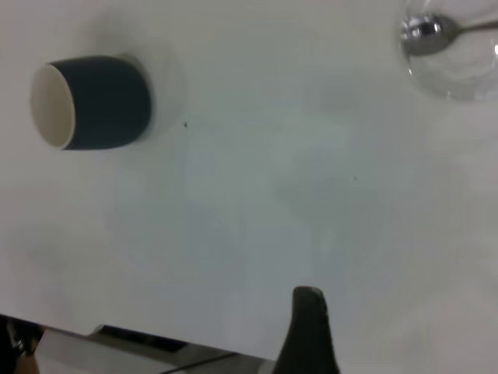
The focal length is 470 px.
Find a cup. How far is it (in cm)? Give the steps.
Position in the image: (90, 101)
Edge pixels: (30, 102), (150, 102)
Size in the image = 150 - 30 = 120 px
Physical size ≈ 11.4 cm
Distance from the camera = focal length * physical size / size in the image = 470 * 11.4 / 120 = 44.6 cm
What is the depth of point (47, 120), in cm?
46.2
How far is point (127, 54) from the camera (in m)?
0.494
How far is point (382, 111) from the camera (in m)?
0.338
